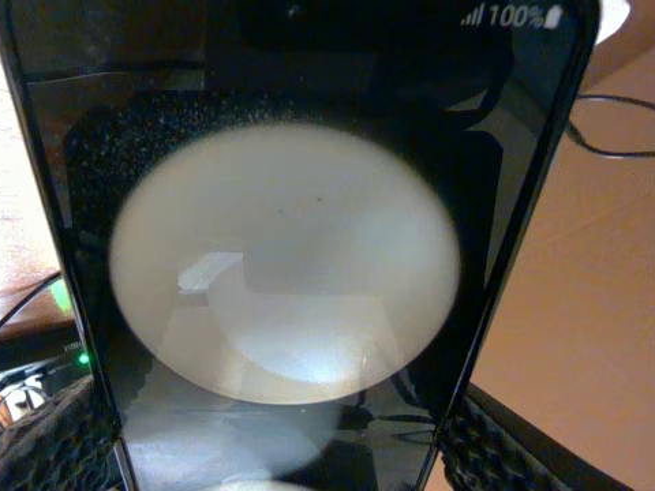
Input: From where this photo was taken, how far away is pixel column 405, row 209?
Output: about 6.8 cm
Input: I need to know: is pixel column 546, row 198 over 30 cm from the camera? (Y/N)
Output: Y
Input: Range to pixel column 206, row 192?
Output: about 6.4 cm
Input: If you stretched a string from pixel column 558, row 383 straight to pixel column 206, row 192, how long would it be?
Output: about 81.5 cm
